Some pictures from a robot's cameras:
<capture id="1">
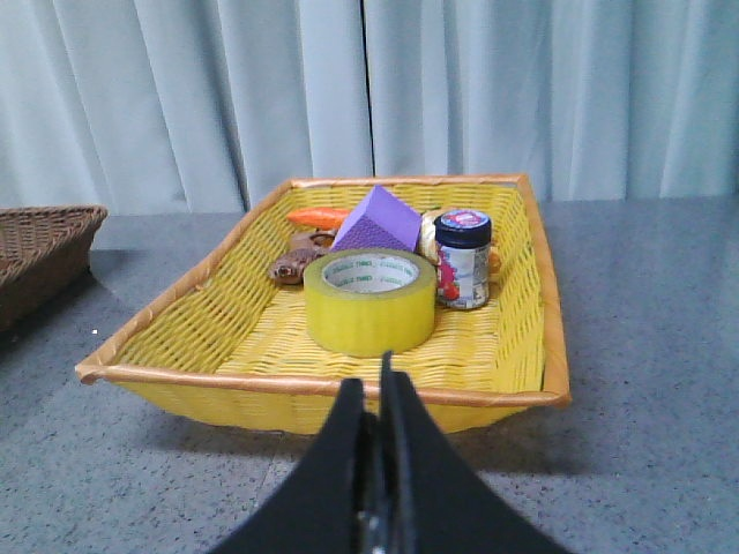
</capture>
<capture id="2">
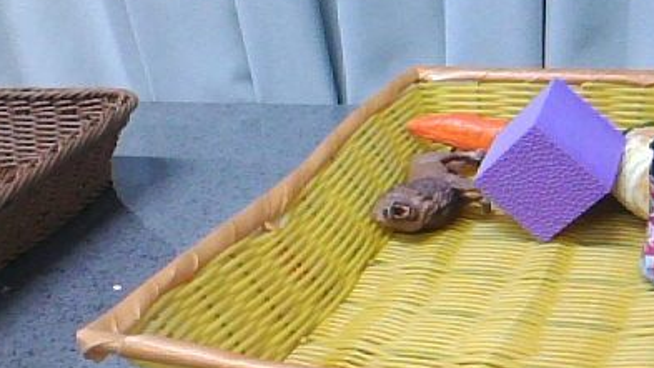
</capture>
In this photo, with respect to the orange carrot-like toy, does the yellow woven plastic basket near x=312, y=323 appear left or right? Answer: left
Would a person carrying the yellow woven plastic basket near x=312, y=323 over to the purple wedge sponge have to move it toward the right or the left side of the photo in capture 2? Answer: right
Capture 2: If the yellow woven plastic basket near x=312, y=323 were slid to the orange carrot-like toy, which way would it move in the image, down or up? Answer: up
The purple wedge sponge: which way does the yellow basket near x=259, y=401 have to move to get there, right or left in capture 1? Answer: right
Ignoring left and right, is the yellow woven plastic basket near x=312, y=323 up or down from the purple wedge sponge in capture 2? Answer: down
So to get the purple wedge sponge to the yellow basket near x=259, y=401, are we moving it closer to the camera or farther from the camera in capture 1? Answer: closer
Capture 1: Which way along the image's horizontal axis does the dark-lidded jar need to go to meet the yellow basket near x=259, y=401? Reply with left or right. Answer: left
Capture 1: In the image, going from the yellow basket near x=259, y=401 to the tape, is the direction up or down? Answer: up
